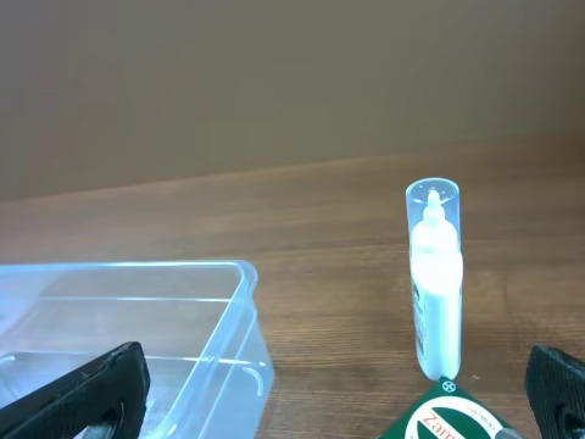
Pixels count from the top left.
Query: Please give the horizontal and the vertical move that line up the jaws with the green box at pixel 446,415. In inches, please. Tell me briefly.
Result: Roughly 2.2 inches right and 4.8 inches down.
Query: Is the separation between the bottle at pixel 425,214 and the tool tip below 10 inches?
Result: Yep
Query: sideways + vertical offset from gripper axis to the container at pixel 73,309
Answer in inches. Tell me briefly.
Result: It's 8.7 inches left and 5.0 inches down.
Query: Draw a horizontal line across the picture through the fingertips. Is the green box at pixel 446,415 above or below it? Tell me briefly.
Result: The green box at pixel 446,415 appears below the fingertips in the picture.
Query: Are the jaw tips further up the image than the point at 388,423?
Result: Yep.
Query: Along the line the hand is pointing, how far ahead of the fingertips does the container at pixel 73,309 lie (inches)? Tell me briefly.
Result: Roughly 7.2 inches.
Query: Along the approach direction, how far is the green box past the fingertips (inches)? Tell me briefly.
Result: 3.4 inches ahead.
